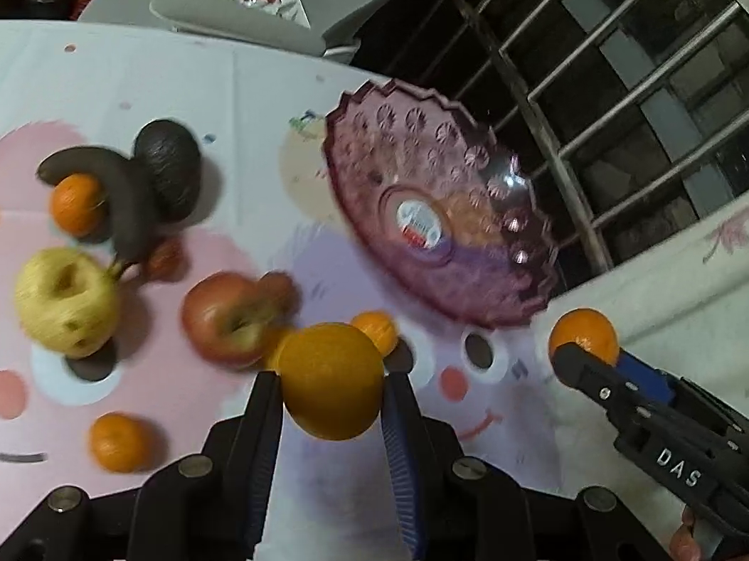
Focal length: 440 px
Which would a lidar pulse from the camera bounce back from sooner: the orange at (328, 362) or the avocado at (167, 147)?
the orange
If the image is split into two equal columns numbered 0 and 1 from the right, which holds the avocado, column 0 or column 1?
column 1
If this photo were rotated 180 degrees, which side would the avocado be on, right or left?
right
Applying a synthetic depth-of-field filter focused right near the lens, which would lose more detail, the orange at (328, 362) or the red apple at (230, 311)?
the red apple
Zoomed in at the top of this image and scrolling down, which of the red apple or the avocado comes into view first?
the avocado
